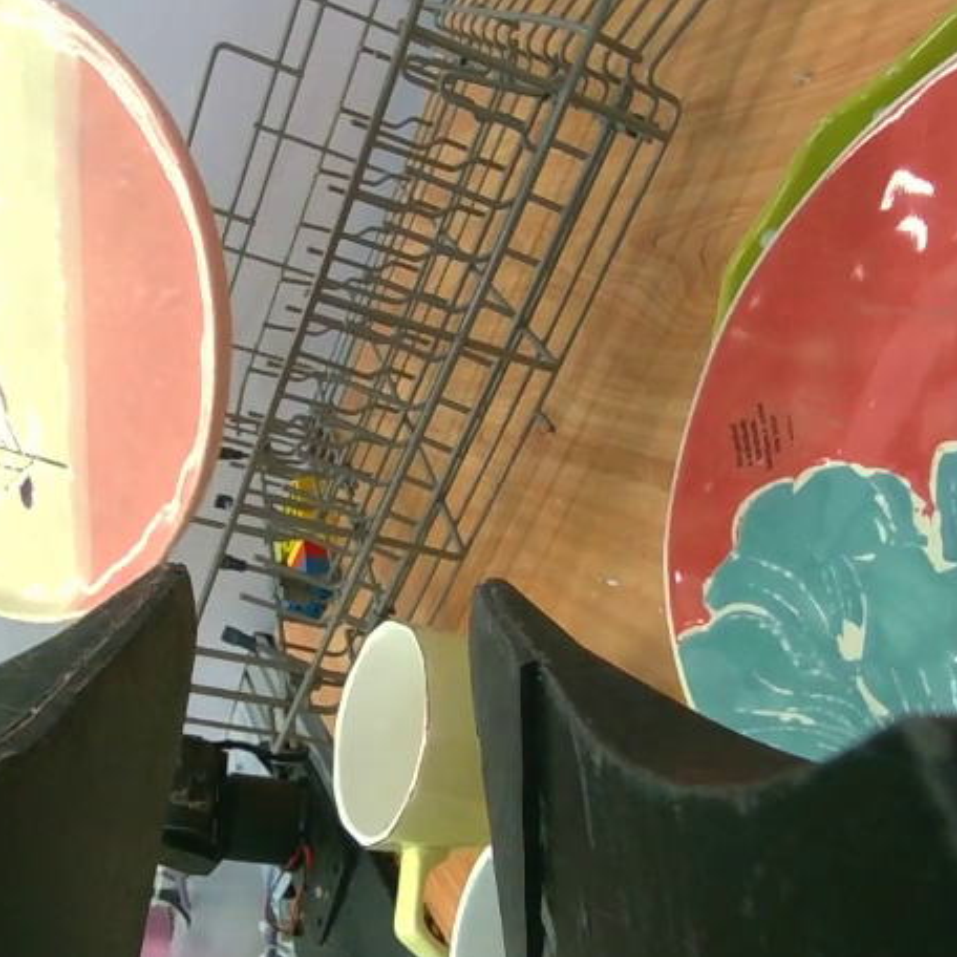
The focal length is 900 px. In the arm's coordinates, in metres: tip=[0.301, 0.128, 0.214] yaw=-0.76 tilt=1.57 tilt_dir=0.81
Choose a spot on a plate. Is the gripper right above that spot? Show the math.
Plate: pixel (11, 215)
Going straight down, the gripper lands at: (952, 741)
Offset right in the image ~ -0.088 m
Offset up in the image ~ 0.171 m
Image right, in the arm's axes = (cos(yaw), sin(yaw)) = (cos(-0.76), sin(-0.76)) = (0.725, -0.689)
Image up, in the arm's axes = (-sin(yaw), cos(yaw)) = (0.689, 0.725)
Move = offset right * image right + offset up * image up = -0.088 * (0.725, -0.689) + 0.171 * (0.689, 0.725) = (0.054, 0.185) m
New position = tip + move = (0.301, 0.128) + (0.054, 0.185) = (0.355, 0.313) m
Length of the move = sqrt(0.054**2 + 0.185**2) = 0.193 m
Lined up (within 0.02 m)? 0.193 >= 0.02, so no
